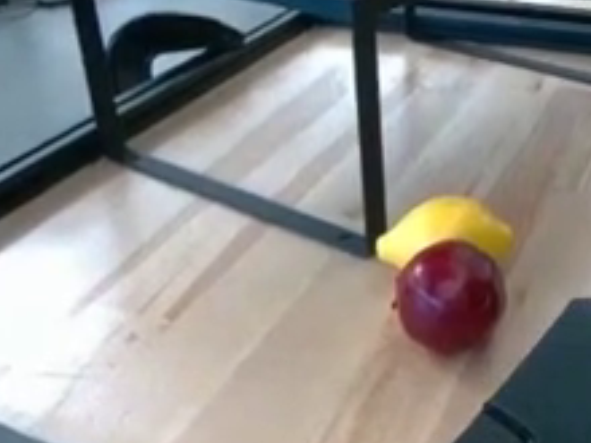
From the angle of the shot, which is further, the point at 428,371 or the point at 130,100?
the point at 130,100

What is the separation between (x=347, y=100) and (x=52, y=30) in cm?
341.1

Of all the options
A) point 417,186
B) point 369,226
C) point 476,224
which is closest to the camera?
point 476,224

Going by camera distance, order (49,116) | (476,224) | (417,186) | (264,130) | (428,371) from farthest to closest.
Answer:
(49,116) > (264,130) > (417,186) > (476,224) > (428,371)

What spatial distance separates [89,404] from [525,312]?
0.189 m

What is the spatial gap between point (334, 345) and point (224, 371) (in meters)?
0.047

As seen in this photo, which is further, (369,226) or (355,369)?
(369,226)

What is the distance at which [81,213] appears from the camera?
1.735ft

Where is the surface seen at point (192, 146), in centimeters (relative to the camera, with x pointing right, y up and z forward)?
(-6.4, 5.0, 60.8)

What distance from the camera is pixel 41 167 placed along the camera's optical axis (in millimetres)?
560

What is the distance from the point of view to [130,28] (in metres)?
0.677

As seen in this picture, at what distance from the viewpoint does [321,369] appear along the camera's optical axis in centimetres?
38.0

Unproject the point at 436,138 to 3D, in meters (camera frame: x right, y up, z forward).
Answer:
(0.097, 0.057, 0.598)

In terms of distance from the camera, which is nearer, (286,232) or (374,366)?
(374,366)

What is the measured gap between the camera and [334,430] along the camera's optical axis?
1.131 ft

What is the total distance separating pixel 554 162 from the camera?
1.798 feet

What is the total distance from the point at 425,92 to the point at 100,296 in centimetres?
33.2

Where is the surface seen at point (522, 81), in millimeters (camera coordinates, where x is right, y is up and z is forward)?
(183, 115, 692)

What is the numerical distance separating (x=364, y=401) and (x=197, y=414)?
0.064 metres

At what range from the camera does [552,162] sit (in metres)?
0.549

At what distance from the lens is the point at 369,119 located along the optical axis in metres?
0.421

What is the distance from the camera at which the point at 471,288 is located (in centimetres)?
36.2

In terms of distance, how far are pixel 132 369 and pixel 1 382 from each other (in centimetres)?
5.0
